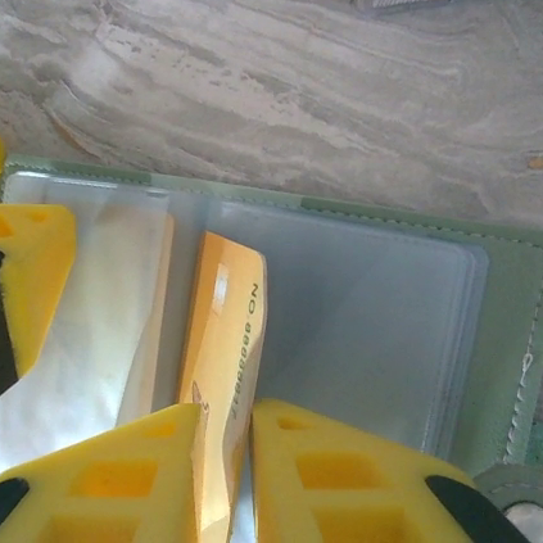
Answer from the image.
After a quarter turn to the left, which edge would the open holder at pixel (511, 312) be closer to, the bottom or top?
top
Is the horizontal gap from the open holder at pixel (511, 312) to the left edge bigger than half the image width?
yes
